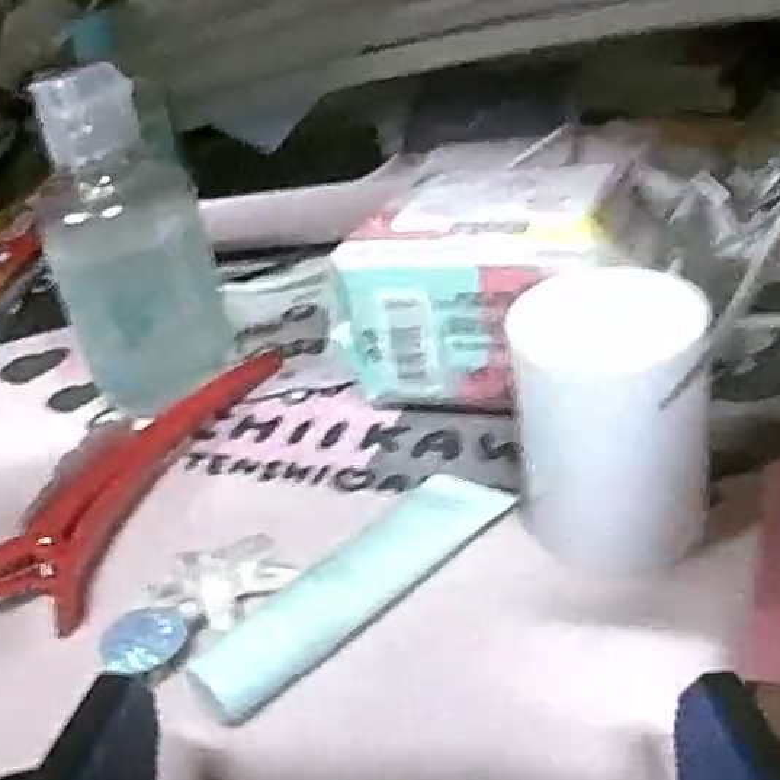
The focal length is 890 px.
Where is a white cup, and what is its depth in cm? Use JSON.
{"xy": [607, 439], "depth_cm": 16.4}
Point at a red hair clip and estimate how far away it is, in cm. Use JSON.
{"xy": [116, 482], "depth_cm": 21.9}
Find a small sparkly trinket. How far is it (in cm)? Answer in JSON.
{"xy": [144, 642], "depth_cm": 17.7}
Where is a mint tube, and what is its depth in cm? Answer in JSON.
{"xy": [349, 600], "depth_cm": 17.7}
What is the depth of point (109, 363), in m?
0.257
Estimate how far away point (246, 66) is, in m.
0.371
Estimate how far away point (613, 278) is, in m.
0.178
